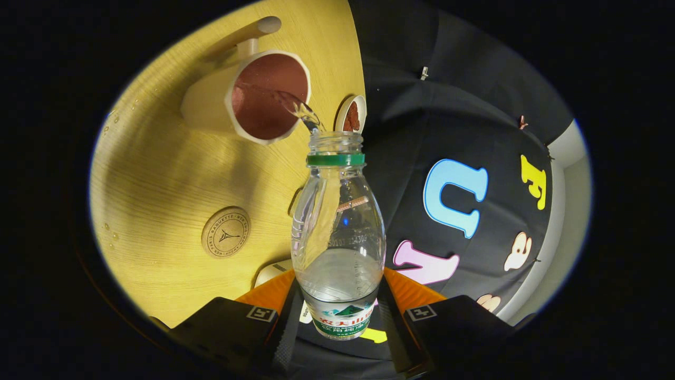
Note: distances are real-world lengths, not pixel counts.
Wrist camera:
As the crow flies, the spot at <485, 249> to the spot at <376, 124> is 81 centimetres.
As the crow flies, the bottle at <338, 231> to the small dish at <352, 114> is 50 centimetres.
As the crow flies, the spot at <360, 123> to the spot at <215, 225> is 56 centimetres.
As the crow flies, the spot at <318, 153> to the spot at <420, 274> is 67 centimetres.
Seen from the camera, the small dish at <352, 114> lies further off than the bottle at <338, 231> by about 39 centimetres.
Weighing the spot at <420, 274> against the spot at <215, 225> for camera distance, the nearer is the spot at <215, 225>.
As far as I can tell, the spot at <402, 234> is 60 centimetres from the camera.
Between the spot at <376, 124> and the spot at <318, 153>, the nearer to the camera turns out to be the spot at <318, 153>.
